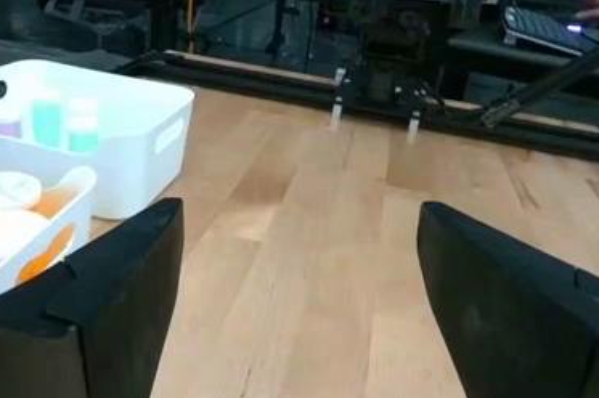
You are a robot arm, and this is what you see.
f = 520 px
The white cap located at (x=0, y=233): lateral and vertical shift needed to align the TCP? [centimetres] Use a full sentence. For a straight-on approach to the white cap located at (x=0, y=233), shift the end effector 14.9 centimetres left and 9.0 centimetres down.
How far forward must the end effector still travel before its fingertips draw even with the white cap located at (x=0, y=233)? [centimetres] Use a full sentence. In the pointing direction, the distance still to close between the jaws and the white cap located at (x=0, y=233) is 14.9 centimetres.
